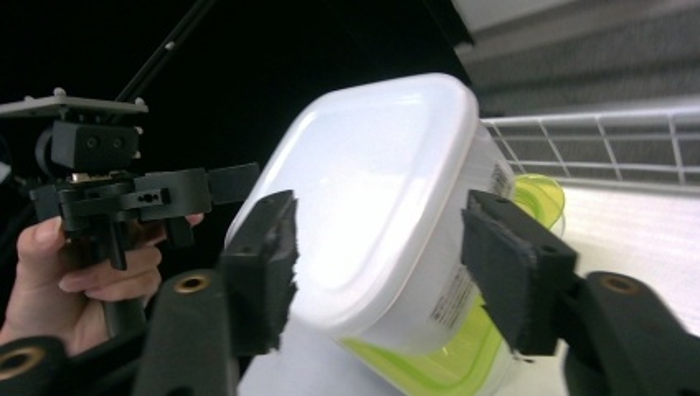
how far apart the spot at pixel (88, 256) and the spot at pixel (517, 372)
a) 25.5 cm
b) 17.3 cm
a
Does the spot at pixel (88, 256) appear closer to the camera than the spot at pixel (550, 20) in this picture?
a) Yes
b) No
a
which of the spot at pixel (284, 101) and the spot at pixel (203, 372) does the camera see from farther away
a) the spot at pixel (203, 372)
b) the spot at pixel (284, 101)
b
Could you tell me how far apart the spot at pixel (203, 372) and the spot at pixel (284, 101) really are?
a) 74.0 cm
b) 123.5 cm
b
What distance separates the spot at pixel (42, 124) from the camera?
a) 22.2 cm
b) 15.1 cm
a
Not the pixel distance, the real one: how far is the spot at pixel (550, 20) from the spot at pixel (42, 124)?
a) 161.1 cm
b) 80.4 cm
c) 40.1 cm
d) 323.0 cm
a
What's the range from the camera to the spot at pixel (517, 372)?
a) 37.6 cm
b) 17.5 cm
b
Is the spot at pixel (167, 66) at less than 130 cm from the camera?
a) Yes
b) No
a
